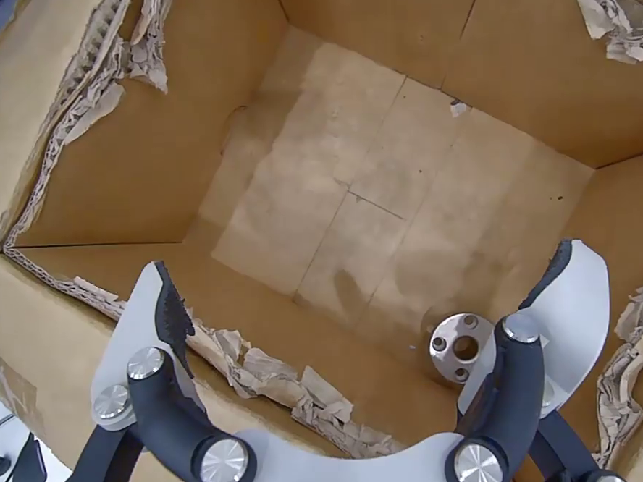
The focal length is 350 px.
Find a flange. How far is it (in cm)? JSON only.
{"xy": [446, 357], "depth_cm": 27.1}
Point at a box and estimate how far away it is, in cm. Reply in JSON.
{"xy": [371, 3], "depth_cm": 22.1}
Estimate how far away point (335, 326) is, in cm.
29.8
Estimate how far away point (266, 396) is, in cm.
16.1
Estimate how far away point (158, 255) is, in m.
0.251
